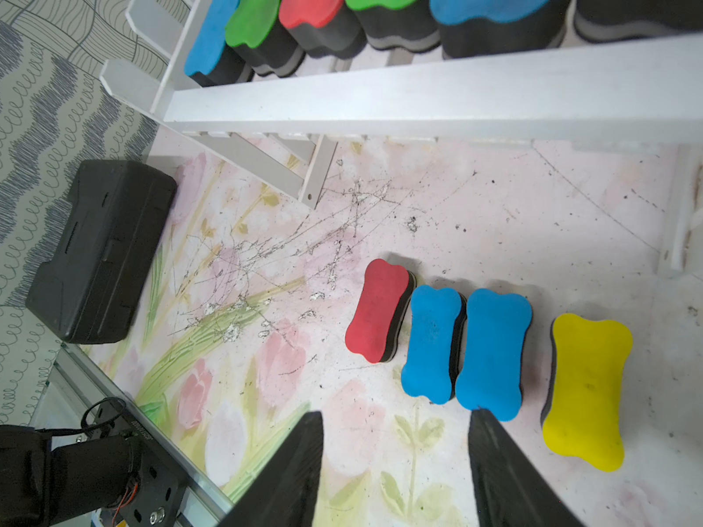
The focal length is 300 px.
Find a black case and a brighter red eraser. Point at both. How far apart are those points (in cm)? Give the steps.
Black case: at (85, 293), depth ≈ 36.9 cm
Brighter red eraser: at (389, 282), depth ≈ 22.8 cm
Difference in the image plane ≈ 38.3 cm
Depth difference = 36.9 - 22.8 = 14.1 cm
Distance = sqrt(difference in the image plane^2 + depth difference^2) = sqrt(38.3^2 + 14.1^2) = 40.8 cm
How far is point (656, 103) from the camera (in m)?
0.07
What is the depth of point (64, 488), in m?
0.28
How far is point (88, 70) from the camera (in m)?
0.47
